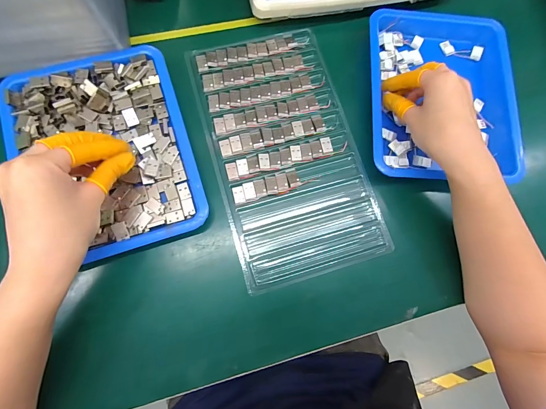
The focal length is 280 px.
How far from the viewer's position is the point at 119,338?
0.290 m

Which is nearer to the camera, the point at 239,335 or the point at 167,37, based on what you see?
the point at 239,335

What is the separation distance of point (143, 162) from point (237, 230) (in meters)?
0.123

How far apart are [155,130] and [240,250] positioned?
0.534ft

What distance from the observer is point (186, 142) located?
0.298 m

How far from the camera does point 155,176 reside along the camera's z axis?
30.0cm

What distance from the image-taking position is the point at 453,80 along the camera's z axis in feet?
0.863

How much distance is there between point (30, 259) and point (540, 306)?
16.77 inches

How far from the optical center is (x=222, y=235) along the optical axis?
0.308m

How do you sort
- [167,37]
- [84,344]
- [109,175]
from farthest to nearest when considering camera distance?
[167,37]
[84,344]
[109,175]

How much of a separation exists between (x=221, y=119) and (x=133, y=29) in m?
0.155

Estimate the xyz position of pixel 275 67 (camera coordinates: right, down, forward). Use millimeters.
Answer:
(3, -164, 339)

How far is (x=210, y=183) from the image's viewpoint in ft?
1.048

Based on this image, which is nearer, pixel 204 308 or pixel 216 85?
pixel 204 308

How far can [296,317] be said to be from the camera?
294 millimetres

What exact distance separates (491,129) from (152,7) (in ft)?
1.452

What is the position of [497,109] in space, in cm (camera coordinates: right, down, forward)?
(27.0, -11.4, 34.1)

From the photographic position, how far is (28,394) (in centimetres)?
23.9

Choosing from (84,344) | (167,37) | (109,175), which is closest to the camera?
(109,175)

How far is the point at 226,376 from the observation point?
28.0cm

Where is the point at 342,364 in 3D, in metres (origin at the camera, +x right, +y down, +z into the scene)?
(0.103, 0.238, 0.420)

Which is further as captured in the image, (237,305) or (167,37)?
(167,37)

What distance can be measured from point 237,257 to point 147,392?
15.7 cm
